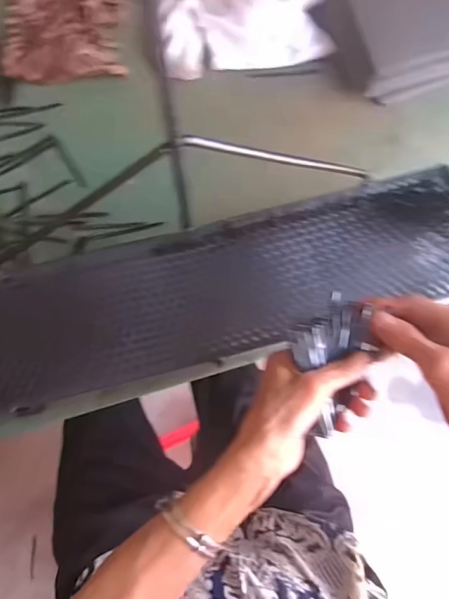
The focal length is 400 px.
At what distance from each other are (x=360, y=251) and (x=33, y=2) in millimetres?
582

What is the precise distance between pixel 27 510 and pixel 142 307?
905mm

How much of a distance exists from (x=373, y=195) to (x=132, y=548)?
0.420 m

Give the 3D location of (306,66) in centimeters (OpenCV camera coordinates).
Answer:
(11.4, -32.9, 57.3)

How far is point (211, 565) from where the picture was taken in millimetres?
404

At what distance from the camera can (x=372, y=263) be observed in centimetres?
45.5

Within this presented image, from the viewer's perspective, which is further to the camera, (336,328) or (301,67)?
(301,67)

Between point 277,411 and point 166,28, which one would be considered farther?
point 166,28

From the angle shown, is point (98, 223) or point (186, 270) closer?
point (186, 270)

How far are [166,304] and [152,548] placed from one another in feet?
0.743

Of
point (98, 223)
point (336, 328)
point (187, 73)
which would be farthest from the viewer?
point (187, 73)

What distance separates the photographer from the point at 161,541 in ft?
1.004

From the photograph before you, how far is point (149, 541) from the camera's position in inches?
12.17

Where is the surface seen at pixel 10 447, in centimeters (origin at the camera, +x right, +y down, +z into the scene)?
(-56.1, 38.6, 101.1)

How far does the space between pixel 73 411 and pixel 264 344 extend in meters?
0.245

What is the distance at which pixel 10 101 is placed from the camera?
1.784 ft

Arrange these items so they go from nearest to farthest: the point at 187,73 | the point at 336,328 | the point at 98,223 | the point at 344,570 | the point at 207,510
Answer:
the point at 207,510, the point at 336,328, the point at 344,570, the point at 98,223, the point at 187,73

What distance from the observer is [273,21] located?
1.874ft

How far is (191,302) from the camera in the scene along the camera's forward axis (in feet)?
1.464

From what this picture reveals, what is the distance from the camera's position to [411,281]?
0.453 metres

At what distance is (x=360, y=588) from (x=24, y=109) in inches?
28.04

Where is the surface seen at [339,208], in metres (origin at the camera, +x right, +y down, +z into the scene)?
(0.127, -0.102, 0.457)

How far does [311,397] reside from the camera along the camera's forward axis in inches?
12.58
